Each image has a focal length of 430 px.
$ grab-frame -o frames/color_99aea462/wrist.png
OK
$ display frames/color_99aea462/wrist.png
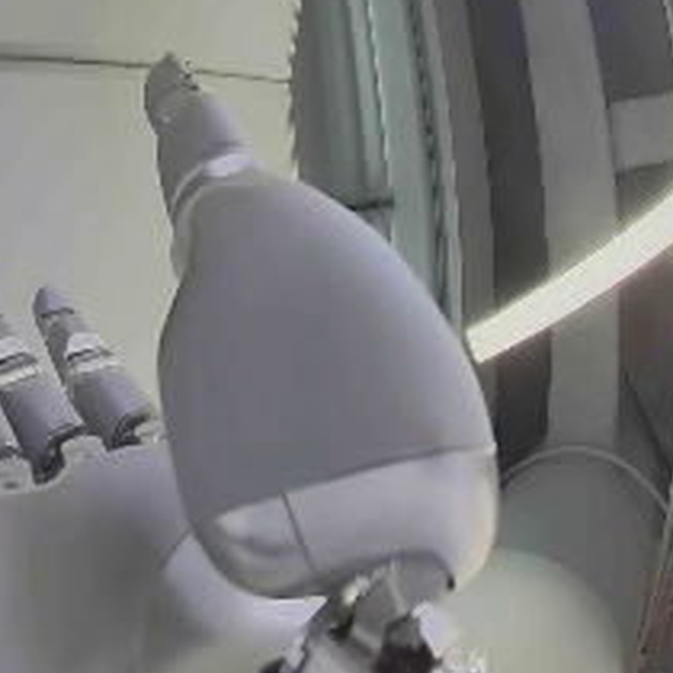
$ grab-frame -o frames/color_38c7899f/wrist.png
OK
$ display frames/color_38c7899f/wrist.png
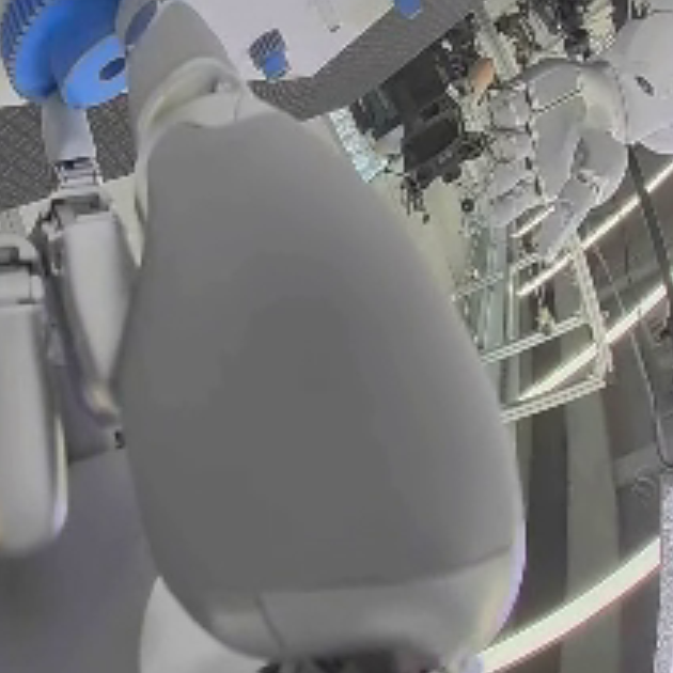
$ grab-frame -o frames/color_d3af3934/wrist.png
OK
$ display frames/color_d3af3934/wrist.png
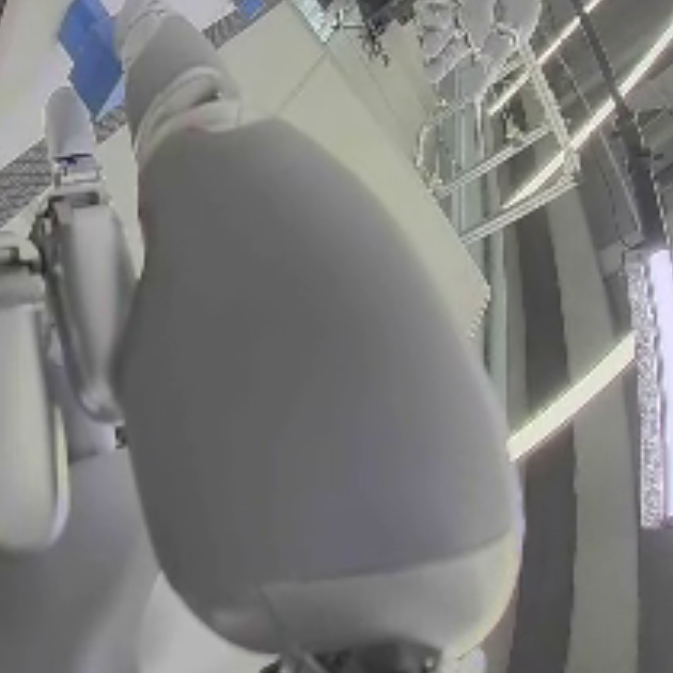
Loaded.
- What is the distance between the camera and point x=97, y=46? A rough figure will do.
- 0.1m
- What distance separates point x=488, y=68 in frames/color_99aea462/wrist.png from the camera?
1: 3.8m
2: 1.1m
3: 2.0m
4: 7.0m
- 3
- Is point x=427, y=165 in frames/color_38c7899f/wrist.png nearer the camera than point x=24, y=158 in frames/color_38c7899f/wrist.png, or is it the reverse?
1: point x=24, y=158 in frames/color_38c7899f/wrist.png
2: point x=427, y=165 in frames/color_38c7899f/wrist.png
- 1
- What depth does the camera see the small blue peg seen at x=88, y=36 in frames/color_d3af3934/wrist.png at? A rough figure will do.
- 0.1m
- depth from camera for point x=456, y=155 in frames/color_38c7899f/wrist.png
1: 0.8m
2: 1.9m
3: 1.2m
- 2
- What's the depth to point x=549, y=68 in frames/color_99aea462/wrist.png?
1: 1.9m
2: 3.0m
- 1
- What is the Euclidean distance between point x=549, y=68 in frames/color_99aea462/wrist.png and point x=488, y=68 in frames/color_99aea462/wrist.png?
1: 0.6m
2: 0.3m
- 2
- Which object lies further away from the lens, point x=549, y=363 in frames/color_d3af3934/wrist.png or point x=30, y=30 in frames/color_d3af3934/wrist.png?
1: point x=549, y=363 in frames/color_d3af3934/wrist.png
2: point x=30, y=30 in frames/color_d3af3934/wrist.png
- 1
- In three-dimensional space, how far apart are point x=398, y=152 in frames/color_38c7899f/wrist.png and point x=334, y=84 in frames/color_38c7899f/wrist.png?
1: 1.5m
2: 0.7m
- 1
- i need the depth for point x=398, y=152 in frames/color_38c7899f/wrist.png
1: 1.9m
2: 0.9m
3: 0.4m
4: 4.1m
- 1
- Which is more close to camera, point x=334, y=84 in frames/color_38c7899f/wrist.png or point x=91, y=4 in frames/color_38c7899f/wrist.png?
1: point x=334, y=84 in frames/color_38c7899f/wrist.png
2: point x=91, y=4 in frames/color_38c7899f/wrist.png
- 2
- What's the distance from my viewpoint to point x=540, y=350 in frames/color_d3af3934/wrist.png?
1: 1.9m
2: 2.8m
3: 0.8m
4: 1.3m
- 2
